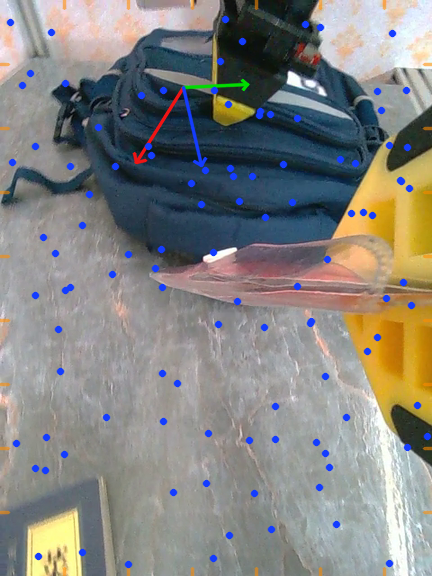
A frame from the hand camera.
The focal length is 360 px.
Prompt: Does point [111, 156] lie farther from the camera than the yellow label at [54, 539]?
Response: Yes.

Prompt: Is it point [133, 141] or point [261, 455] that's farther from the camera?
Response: Point [133, 141].

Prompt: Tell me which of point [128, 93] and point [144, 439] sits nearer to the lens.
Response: Point [144, 439].

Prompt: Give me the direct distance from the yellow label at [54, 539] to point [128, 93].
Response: ~35.3cm.

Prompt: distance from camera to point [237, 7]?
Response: ~24.0cm.

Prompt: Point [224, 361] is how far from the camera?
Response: ~29.0cm.

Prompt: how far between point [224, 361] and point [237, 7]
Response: ~25.7cm.

